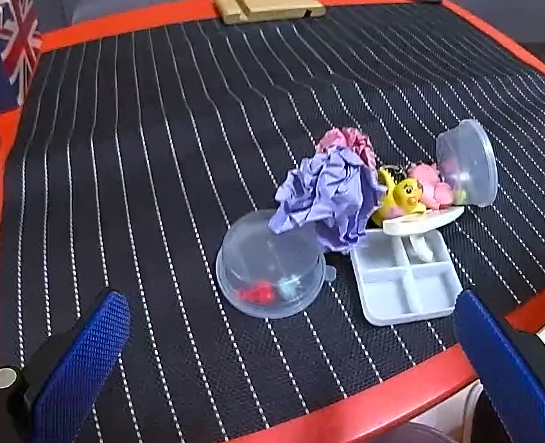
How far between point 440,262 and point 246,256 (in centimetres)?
10.7

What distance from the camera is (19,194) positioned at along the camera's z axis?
0.821 feet

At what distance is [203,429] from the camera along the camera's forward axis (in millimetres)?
167

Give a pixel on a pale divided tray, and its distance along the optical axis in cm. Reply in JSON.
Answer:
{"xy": [406, 275], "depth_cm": 20.4}

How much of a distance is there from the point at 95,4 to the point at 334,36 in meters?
0.459

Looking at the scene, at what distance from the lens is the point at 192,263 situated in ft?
0.737

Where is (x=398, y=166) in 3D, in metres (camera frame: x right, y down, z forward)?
(0.092, -0.039, 0.277)

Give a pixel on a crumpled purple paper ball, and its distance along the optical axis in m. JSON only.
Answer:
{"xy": [327, 197], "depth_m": 0.198}

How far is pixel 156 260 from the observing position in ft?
0.738

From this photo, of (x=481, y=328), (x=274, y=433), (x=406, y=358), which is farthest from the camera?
(x=406, y=358)

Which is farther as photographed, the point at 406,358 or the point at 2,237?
the point at 2,237

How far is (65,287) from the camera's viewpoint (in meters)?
0.210

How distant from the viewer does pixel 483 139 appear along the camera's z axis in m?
0.215

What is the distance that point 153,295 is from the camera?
21.1 cm

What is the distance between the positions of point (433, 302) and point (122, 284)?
173mm

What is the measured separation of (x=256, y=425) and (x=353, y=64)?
335 mm

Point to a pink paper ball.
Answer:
(346, 142)

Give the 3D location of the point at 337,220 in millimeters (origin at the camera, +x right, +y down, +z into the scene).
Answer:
(34, 0, 208)

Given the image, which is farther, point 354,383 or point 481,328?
point 354,383

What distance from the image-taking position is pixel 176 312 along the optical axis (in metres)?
0.205
